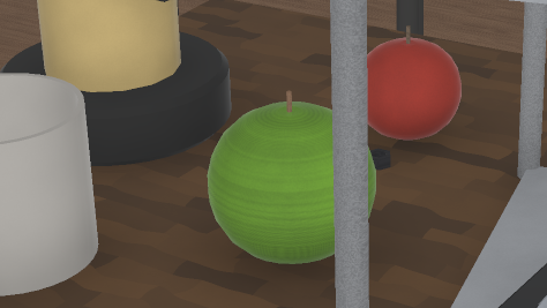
the mug seen at (0, 189) observed depth - 69.0 centimeters
the surface at (31, 144) distance to camera - 68.7 centimeters
straight-line distance the surface at (246, 242) to the mug seen at (0, 189) - 11.8 centimeters
